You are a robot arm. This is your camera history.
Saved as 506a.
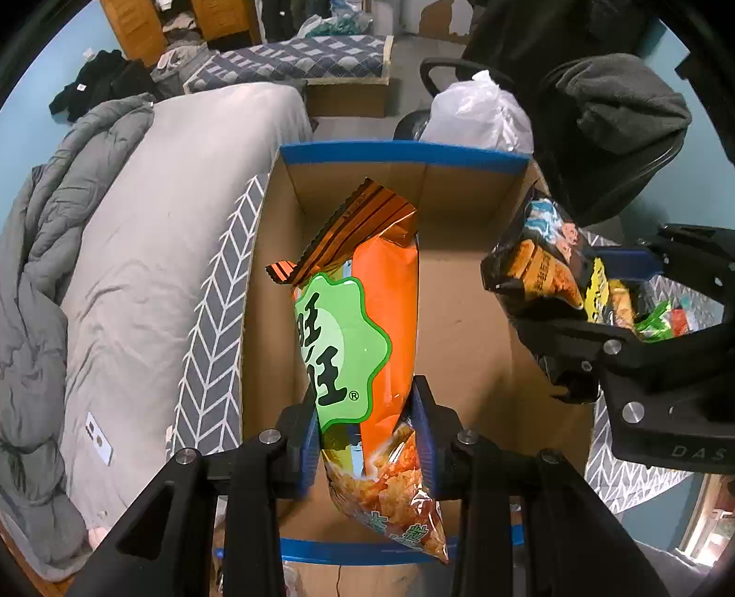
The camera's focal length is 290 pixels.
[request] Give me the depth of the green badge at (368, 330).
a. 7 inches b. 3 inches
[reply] b.
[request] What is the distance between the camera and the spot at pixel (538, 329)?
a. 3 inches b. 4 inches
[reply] b.
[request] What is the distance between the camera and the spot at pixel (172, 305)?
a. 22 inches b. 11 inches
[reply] a.
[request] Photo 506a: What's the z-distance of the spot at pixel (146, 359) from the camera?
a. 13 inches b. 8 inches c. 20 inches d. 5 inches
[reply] c.
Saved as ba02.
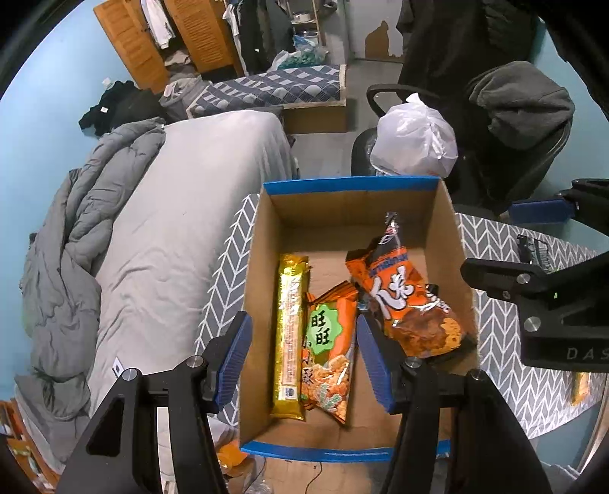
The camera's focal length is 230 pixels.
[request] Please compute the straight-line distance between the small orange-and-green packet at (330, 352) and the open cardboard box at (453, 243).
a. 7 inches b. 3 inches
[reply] a.
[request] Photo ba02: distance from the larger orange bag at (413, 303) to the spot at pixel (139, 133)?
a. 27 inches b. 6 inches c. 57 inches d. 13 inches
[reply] c.
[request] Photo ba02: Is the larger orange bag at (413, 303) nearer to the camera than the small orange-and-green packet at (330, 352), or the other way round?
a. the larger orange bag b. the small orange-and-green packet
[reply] a.
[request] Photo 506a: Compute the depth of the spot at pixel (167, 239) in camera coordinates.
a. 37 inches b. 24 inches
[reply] b.
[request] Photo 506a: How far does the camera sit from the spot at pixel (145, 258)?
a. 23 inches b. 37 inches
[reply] a.
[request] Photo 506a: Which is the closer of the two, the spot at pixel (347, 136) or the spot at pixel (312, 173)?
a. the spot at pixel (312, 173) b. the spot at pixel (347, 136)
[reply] a.
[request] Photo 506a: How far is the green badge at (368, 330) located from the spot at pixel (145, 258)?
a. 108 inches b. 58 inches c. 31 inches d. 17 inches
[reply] c.
